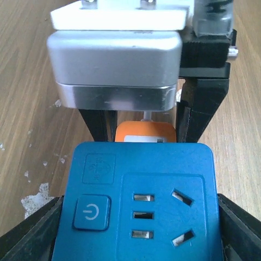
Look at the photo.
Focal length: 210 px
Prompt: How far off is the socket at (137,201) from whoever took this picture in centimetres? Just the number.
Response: 8.1

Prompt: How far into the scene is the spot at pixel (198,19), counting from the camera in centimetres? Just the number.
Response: 6.6

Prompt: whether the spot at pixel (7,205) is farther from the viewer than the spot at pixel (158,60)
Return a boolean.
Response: true

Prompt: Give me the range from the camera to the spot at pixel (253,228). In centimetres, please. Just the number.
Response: 6.1

